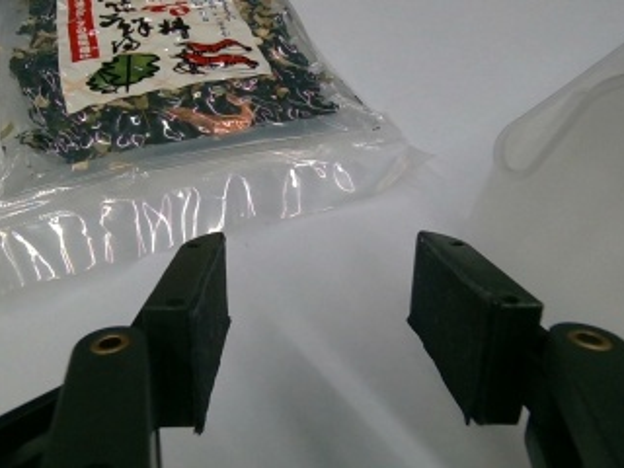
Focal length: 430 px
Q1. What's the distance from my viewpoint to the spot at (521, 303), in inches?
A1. 2.8 in

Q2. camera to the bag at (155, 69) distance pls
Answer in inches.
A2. 8.0 in

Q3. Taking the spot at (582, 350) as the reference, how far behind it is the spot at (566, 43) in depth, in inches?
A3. 8.3 in

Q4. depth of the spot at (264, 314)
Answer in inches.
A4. 5.9 in

